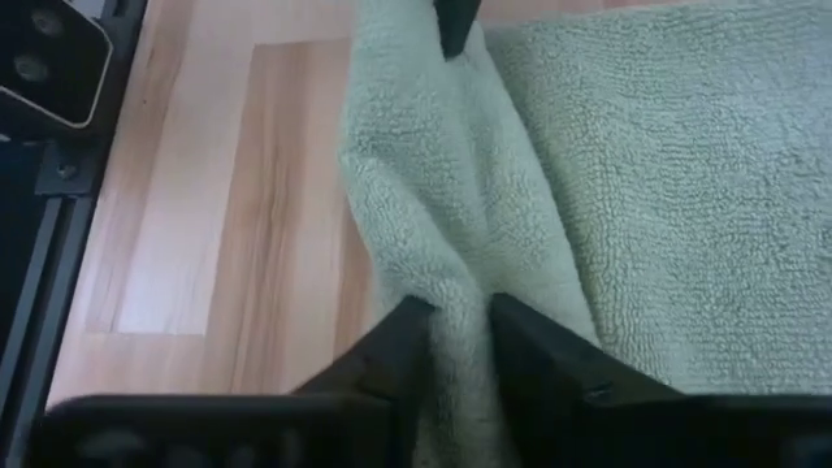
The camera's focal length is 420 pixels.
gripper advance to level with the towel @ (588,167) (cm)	3
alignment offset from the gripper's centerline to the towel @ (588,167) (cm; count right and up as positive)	4, 3
